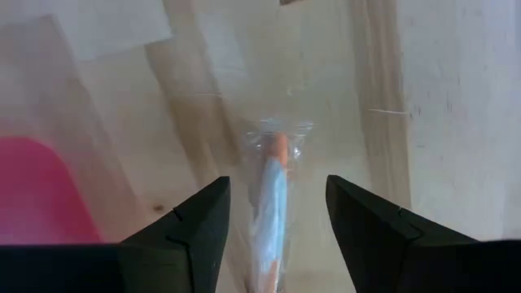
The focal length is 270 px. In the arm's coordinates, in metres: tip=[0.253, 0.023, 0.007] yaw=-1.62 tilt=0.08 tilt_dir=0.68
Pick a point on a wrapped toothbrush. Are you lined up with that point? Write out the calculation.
Wrapped toothbrush: at (273, 199)
Where the gripper would land: (283, 176)
Offset right in the picture: about -0.005 m
Offset up in the picture: about -0.011 m
Picture right, in the arm's axes = (cos(yaw), sin(yaw)) = (cos(-1.62), sin(-1.62)) = (-0.049, -0.999)
Picture up, in the arm's axes = (-sin(yaw), cos(yaw)) = (0.999, -0.049)
Move = offset right * picture right + offset up * picture up = -0.005 * (-0.049, -0.999) + (-0.011) * (0.999, -0.049) = (-0.011, 0.006) m
Goal = tip + move = (0.253, 0.023) + (-0.011, 0.006) = (0.242, 0.029) m
Length of the move = sqrt((-0.011)^2 + 0.006^2) = 0.013 m
Lined up (within 0.02 m)? 0.013 < 0.02, so yes
